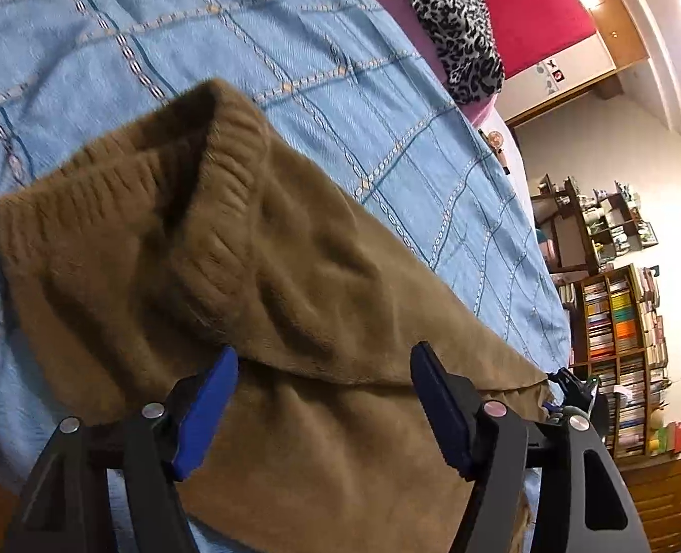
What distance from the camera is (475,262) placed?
1.639ft

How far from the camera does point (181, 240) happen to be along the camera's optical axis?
0.129m

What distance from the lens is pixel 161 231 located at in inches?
5.12

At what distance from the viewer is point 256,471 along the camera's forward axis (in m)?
0.151

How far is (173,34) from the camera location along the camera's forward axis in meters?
0.182

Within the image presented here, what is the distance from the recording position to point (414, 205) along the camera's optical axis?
1.280 ft

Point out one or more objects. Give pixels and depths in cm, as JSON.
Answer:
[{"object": "blue checked bedspread", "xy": [100, 58], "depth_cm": 13.2}, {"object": "ribbed waistband", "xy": [135, 184], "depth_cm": 12.4}]

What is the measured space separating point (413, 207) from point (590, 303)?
2.804 metres

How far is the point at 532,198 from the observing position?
3109 mm

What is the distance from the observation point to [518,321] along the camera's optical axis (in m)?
0.603

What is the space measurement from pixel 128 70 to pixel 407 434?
1.262 ft

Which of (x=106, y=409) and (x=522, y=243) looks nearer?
(x=106, y=409)

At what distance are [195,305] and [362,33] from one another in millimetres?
524

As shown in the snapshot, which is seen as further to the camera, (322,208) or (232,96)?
(322,208)

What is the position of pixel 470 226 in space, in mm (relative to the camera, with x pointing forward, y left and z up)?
(519, -233, 88)

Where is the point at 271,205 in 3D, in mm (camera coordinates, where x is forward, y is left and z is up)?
(174, 40, 41)

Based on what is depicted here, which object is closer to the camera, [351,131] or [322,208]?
[322,208]

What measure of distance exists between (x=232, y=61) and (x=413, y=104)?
354 mm
